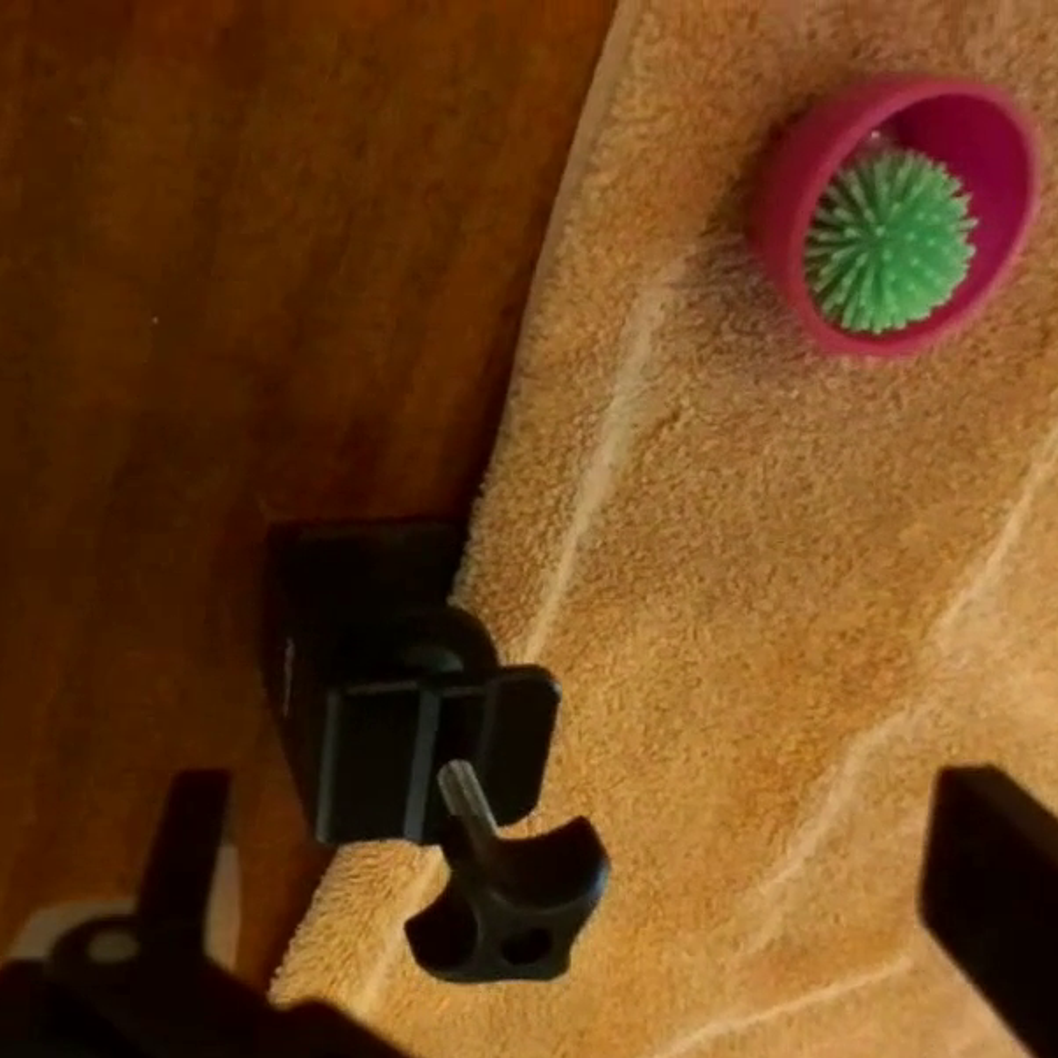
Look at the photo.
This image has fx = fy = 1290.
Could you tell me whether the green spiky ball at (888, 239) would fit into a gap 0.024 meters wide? No
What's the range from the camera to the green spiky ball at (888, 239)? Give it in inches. 10.8 inches
